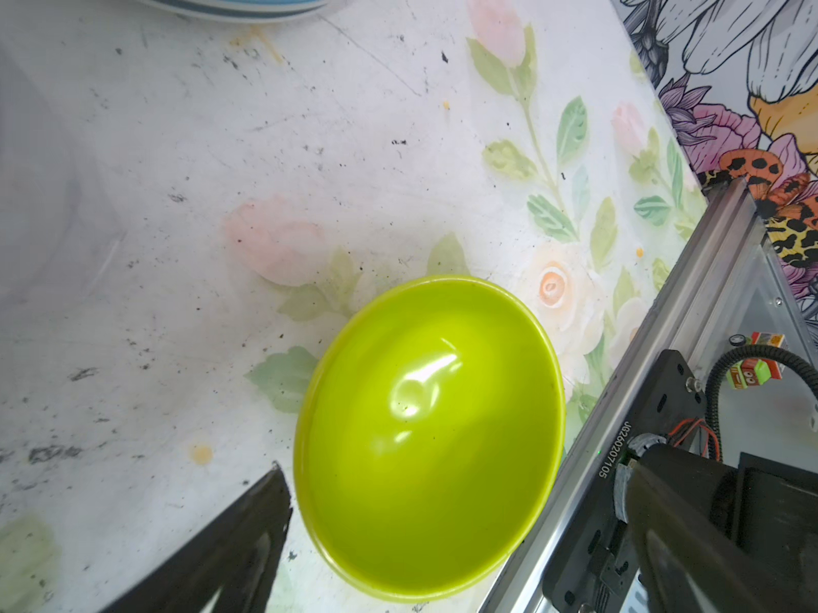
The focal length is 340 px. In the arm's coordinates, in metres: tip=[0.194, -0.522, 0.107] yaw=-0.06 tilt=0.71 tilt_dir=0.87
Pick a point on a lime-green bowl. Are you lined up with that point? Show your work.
Lime-green bowl: pixel (432, 434)
Where the gripper would land if lowered straight down: (379, 424)
Offset right in the image ≈ 0.025 m
Offset up in the image ≈ -0.007 m
Image right, in the arm's axes = (cos(yaw), sin(yaw)) = (cos(-0.06), sin(-0.06)) = (0.998, -0.060)
Image up, in the arm's axes = (-sin(yaw), cos(yaw)) = (0.060, 0.998)
Move = offset right * image right + offset up * image up = 0.025 * (0.998, -0.060) + (-0.007) * (0.060, 0.998) = (0.025, -0.008) m
Goal = tip + move = (0.194, -0.522) + (0.025, -0.008) = (0.219, -0.530) m
Length of the move = sqrt(0.025^2 + (-0.008)^2) = 0.026 m
Lined up (within 0.02 m)? 0.026 >= 0.02, so no
